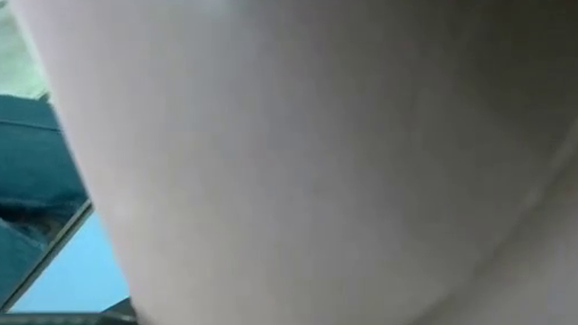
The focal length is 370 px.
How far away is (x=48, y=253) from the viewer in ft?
1.103

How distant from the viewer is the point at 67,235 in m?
0.348

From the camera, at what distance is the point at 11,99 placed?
0.599m

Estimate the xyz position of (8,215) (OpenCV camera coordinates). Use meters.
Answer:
(-0.419, 0.079, 0.544)

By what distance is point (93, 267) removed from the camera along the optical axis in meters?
0.320

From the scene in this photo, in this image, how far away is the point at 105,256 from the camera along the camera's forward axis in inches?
12.84

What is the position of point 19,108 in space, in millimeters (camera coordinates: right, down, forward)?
(-425, -85, 581)

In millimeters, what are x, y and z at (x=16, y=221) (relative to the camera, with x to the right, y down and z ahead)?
(-407, 88, 544)

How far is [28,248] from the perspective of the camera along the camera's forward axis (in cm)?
45.9

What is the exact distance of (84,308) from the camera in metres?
0.296

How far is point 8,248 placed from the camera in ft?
1.486

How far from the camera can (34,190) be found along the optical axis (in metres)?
0.535
